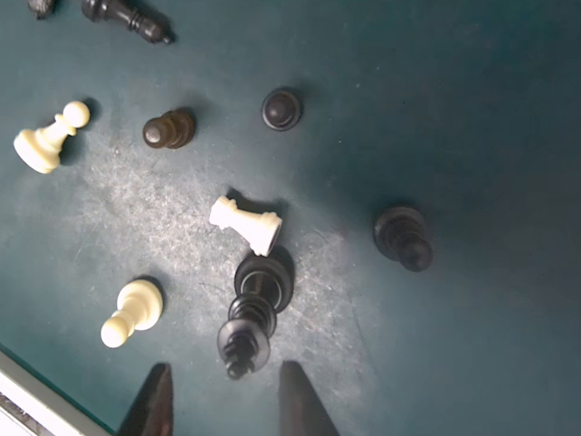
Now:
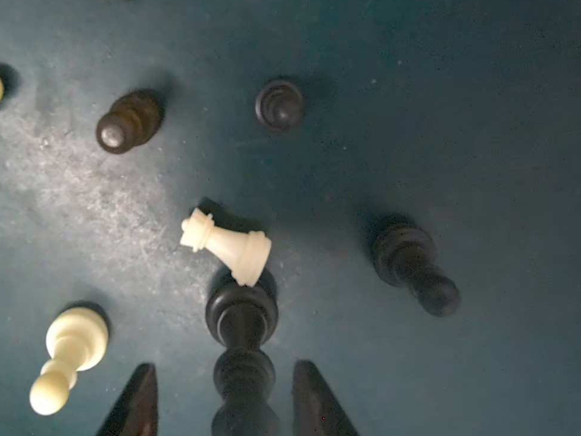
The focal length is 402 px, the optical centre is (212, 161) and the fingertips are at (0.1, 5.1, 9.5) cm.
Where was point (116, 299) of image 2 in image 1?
[168, 273]
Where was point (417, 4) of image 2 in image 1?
[386, 20]
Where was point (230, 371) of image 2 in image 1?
[243, 308]
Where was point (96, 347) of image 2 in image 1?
[152, 310]
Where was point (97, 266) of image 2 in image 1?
[153, 246]
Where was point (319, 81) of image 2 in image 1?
[312, 89]
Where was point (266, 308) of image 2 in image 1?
[282, 278]
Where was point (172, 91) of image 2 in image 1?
[202, 107]
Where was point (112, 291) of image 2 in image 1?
[165, 266]
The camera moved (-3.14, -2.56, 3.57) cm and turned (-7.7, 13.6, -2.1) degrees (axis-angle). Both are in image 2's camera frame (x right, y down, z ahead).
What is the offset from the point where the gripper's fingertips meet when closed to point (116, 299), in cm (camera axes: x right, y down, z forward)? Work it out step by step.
Match in image 1: (168, 273)
Lens distortion: small
With the camera's turn undone = (168, 273) rotated by (7.7, -13.6, 2.1) degrees = (66, 217)
Disparity in y = 217 - 299 = -82 px
Pixels from centre = 217 - 161 = 56 px
Depth = (focal length * move down - pixels from centre * move ahead) / disparity = (402 * (-2.56) - 56 * 3.57) / (-82) = (-1029.12 - 199.92) / (-82) = -1229.04 / (-82) = 15.0 cm
Right of the camera ~ -3.6 cm
Down from the camera ~ 4.8 cm
Offset = (right, down, depth) - fingertips = (-3.6, 4.8, 15.0) - (0.1, 5.1, 9.5) = (-3.7, -0.3, 5.5) cm
Between the fingers? no
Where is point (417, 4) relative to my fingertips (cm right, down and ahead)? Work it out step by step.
Match in image 1: (386, 20)
Lens distortion: small
With the camera's turn undone = (386, 20) rotated by (7.7, -13.6, 2.1) degrees = (293, -26)
Disparity in x = 293 - 417 = -124 px
Pixels from centre = 293 - 212 = 81 px
Depth = (focal length * move right - pixels from centre * move ahead) / disparity = (402 * (-3.14) - 81 * 3.57) / (-124) = (-1262.28 - 289.17) / (-124) = -1551.45 / (-124) = 12.5 cm
Right of the camera ~ 6.4 cm
Down from the camera ~ -4.6 cm
Offset = (right, down, depth) - fingertips = (6.4, -4.6, 12.5) - (0.1, 5.1, 9.5) = (6.3, -9.7, 3.0) cm
Between the fingers? no
